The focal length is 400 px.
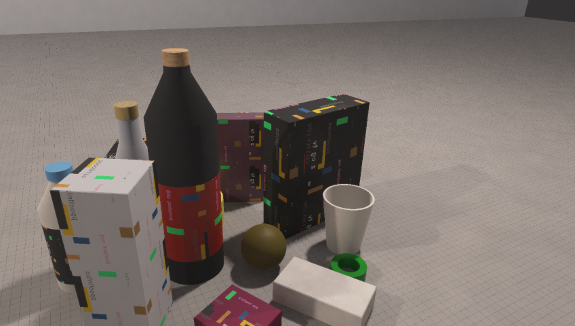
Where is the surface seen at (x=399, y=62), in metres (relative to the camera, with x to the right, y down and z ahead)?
(0.560, -0.505, 2.008)

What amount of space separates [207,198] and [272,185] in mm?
154

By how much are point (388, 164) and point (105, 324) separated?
0.676 meters

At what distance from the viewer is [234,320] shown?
46.7cm

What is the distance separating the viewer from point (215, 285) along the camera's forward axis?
0.557 m

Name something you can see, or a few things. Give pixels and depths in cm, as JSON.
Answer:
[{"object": "box", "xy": [241, 155], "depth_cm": 71.8}, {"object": "block", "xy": [324, 293], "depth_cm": 50.3}]

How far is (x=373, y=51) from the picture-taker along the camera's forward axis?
2.266 metres

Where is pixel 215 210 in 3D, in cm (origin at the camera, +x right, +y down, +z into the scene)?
(-9.6, 6.3, 53.3)

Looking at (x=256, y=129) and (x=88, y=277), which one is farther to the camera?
(x=256, y=129)

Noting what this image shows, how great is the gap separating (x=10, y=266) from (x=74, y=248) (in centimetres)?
26.7

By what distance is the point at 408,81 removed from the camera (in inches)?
64.81

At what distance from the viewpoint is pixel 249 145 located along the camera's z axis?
0.711 m

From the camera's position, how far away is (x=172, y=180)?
48.6 cm

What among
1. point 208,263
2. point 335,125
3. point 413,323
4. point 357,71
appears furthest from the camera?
point 357,71

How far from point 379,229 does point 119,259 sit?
435 millimetres

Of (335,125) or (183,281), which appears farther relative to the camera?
(335,125)

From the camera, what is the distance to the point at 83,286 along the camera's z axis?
423 millimetres

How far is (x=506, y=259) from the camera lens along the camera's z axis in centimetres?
62.7
